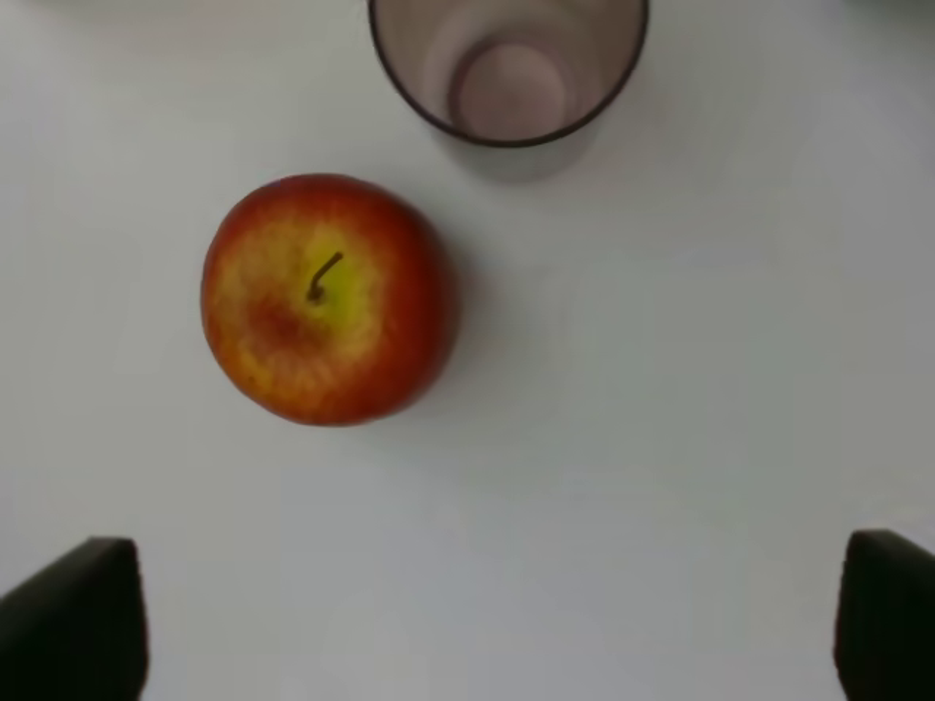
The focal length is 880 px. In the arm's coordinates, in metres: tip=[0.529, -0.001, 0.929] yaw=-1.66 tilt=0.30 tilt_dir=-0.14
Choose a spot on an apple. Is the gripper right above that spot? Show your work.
Apple: at (329, 291)
Spot straight below the gripper: (470, 389)
Gap right in the image: about -0.042 m
Gap up in the image: about 0.037 m
Image right, in the arm's axes = (cos(yaw), sin(yaw)) = (cos(-1.66), sin(-1.66)) = (-0.089, -0.996)
Image up, in the arm's axes = (-sin(yaw), cos(yaw)) = (0.996, -0.089)
Move = gap right * image right + gap up * image up = -0.042 * (-0.089, -0.996) + 0.037 * (0.996, -0.089) = (0.041, 0.039) m
Goal = tip + move = (0.529, -0.001) + (0.041, 0.039) = (0.570, 0.038) m
Length of the move = sqrt(0.041^2 + 0.039^2) = 0.057 m
Lined up (within 0.02 m)? 0.057 >= 0.02, so no
